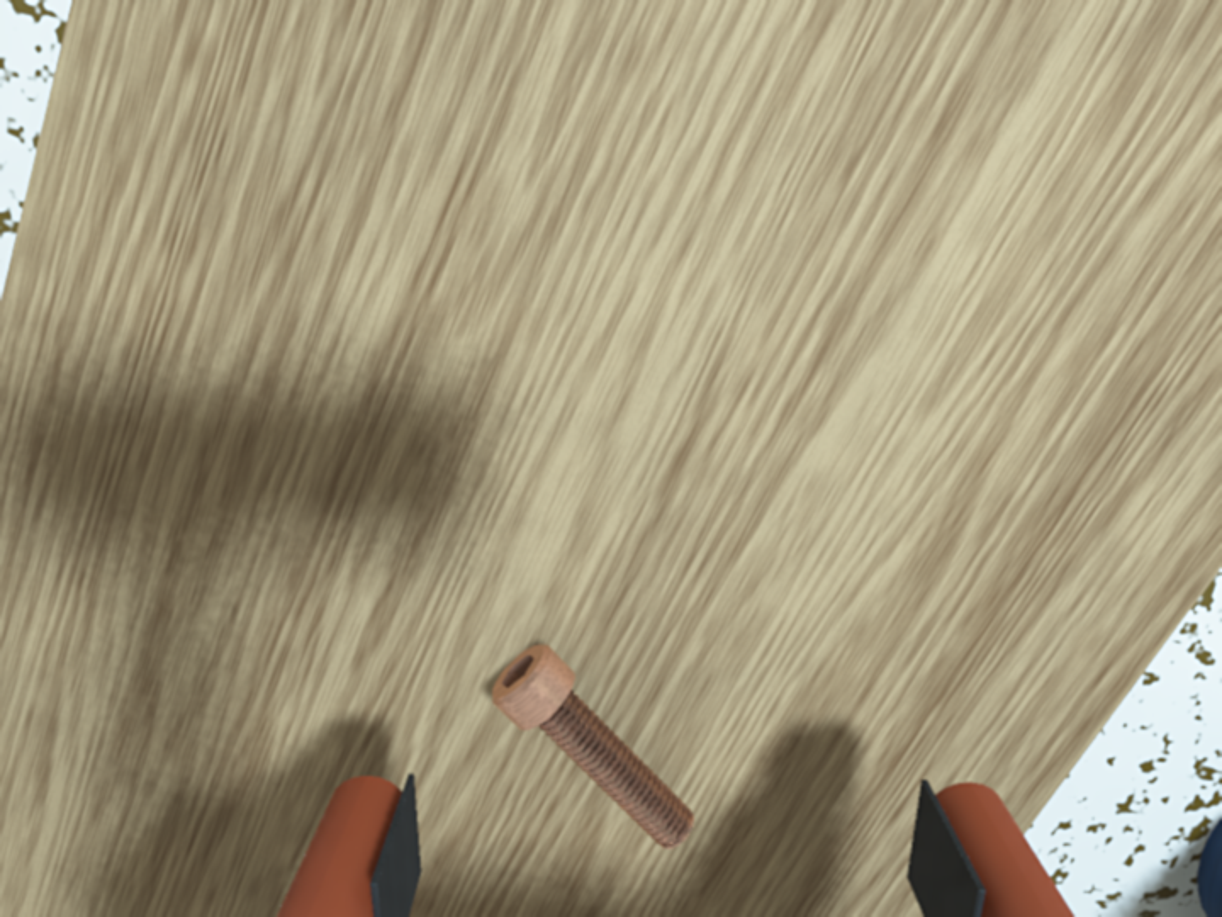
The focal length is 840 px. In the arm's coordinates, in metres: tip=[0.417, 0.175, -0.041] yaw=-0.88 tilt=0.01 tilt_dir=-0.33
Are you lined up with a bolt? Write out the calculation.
Bolt: pixel (589, 742)
Where the gripper would land: (652, 691)
Offset right in the image ≈ -0.013 m
Offset up in the image ≈ -0.005 m
Image right, in the arm's axes = (cos(yaw), sin(yaw)) = (cos(-0.88), sin(-0.88)) = (0.637, -0.771)
Image up, in the arm's axes = (-sin(yaw), cos(yaw)) = (0.771, 0.637)
Move = offset right × image right + offset up × image up = -0.013 × (0.637, -0.771) + (-0.005) × (0.771, 0.637) = (-0.012, 0.007) m
Goal = tip + move = (0.417, 0.175) + (-0.012, 0.007) = (0.405, 0.182) m
Distance to move = √((-0.012)² + 0.007²) = 0.014 m
Lined up (within 0.02 m)? 0.014 < 0.02, so yes
